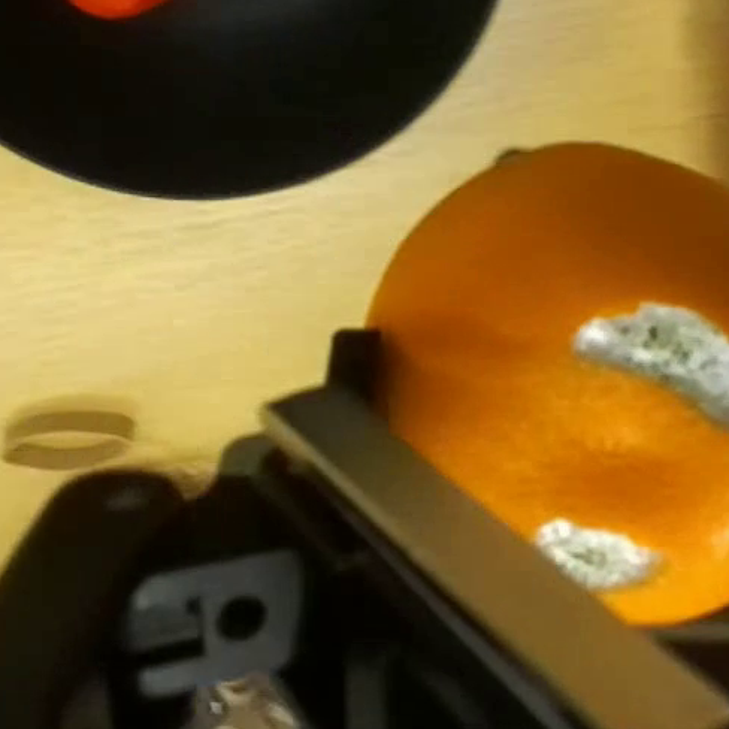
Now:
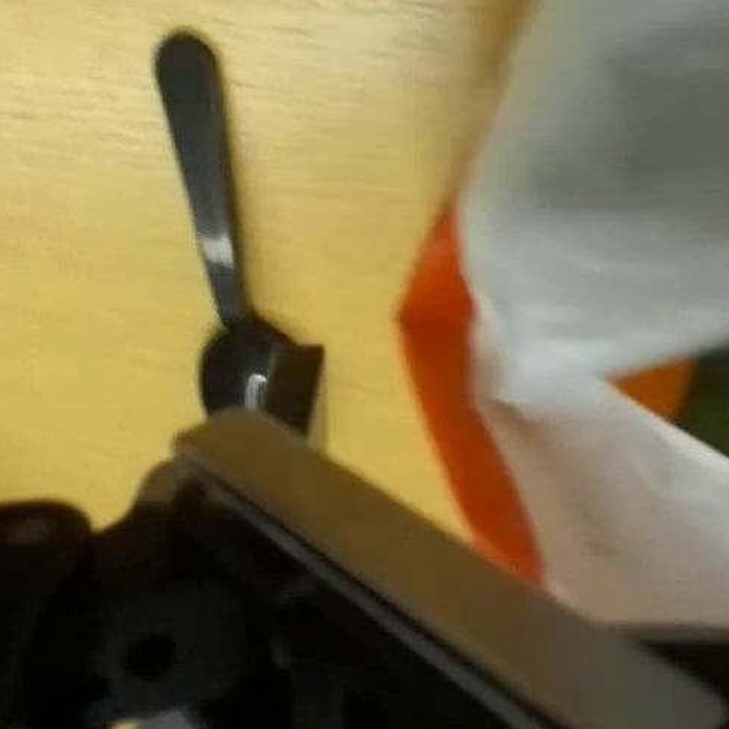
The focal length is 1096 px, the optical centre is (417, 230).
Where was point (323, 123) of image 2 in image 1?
hidden
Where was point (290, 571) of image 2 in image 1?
on the gripper
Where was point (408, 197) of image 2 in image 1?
hidden
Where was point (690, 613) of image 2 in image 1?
out of view
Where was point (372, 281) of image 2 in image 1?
hidden
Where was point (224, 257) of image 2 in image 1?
hidden
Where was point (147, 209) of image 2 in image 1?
hidden
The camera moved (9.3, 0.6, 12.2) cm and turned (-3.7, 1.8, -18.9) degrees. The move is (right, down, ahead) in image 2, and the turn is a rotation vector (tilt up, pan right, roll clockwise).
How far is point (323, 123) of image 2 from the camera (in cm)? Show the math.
In image 1: hidden, so can't triangulate
Depth ~ 29.9 cm
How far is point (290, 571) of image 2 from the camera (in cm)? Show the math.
In image 1: it moves with the camera, so can't triangulate
Depth ~ 9.8 cm
